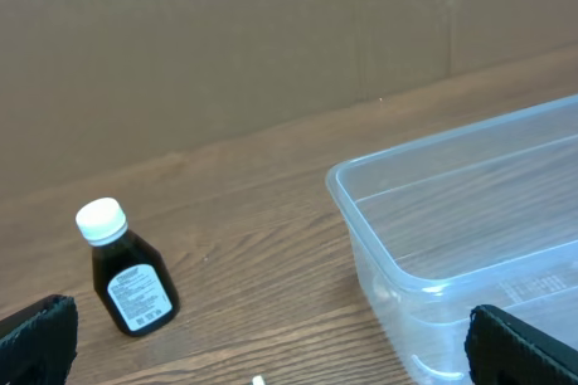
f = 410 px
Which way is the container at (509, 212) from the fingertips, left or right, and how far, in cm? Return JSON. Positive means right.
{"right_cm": 20.4}
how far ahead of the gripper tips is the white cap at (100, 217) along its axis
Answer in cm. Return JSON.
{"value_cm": 16.5}
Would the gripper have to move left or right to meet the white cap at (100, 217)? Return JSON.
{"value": "left"}
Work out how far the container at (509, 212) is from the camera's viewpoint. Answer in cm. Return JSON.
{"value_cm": 34.9}
